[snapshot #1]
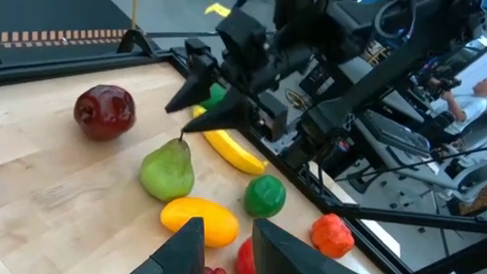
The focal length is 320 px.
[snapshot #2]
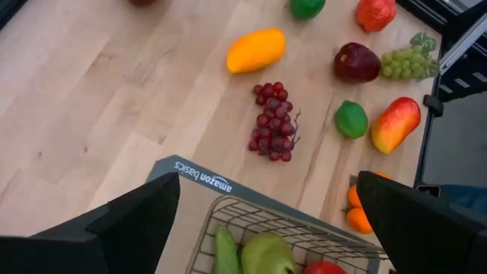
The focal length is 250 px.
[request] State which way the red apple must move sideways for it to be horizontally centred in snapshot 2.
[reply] Left
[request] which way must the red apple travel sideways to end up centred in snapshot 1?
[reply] Right
